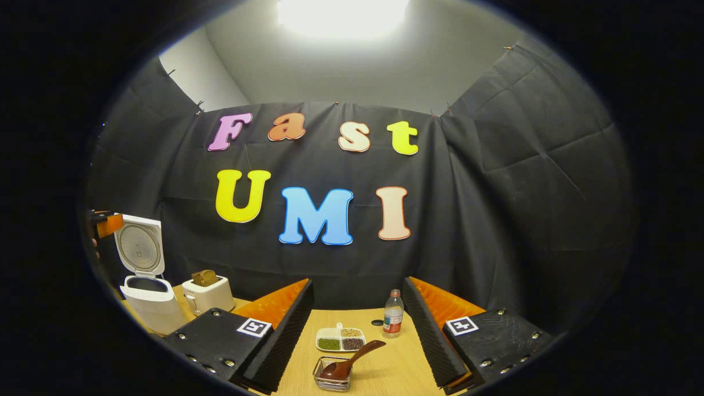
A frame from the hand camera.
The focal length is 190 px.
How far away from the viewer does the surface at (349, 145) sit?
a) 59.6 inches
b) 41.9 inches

b) 41.9 inches

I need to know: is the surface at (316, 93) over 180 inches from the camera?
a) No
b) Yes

a) No

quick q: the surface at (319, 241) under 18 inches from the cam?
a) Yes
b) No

b) No

